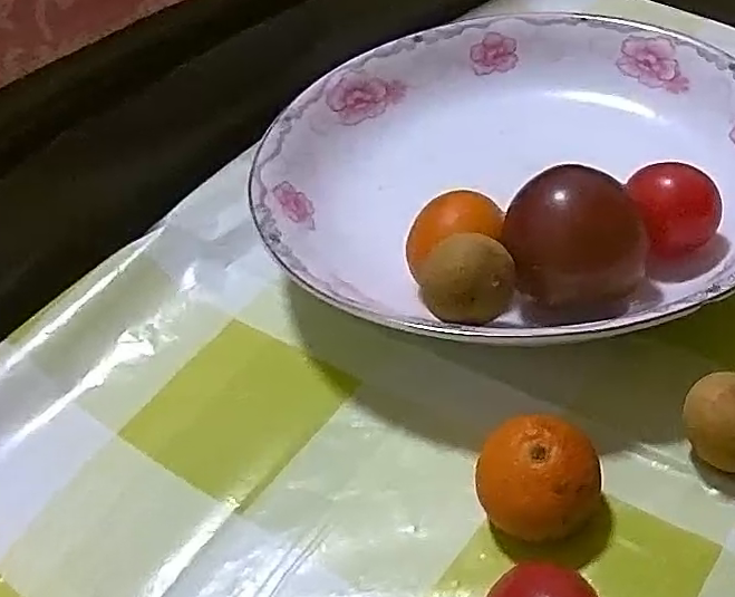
Find a red tomato and give the pixel.

[673, 208]

Not the pixel distance, the real one: how far is the dark tomato at [572, 236] from pixel [358, 368] (centimetres)? Don't use digits.

Seven centimetres

The brown fruit at [734, 422]: less than 10 centimetres from camera?

No

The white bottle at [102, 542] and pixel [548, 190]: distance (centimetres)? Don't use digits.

No white bottle in view

